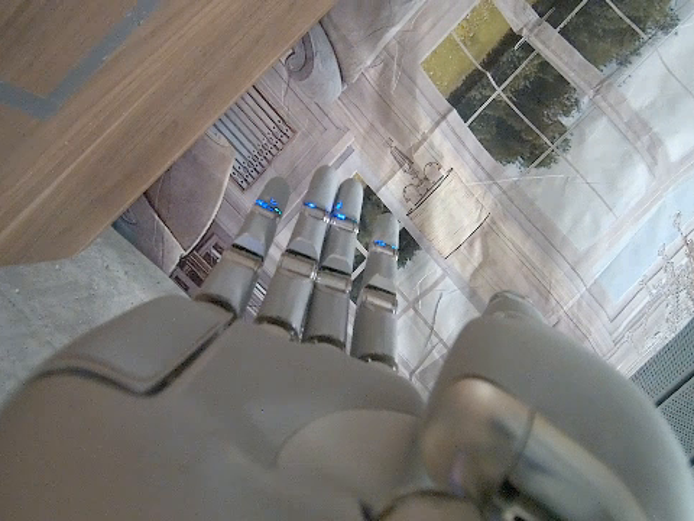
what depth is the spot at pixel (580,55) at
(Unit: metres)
About 0.549 m.
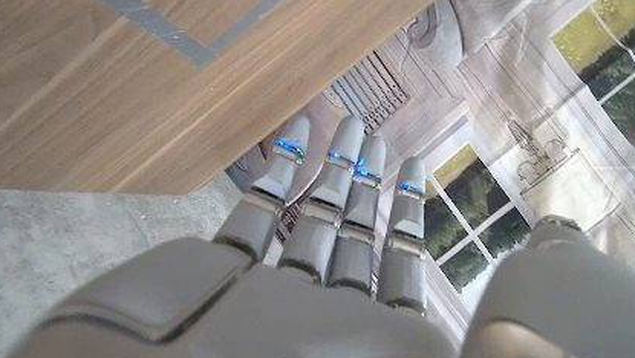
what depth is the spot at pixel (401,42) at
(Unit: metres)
About 0.603 m.
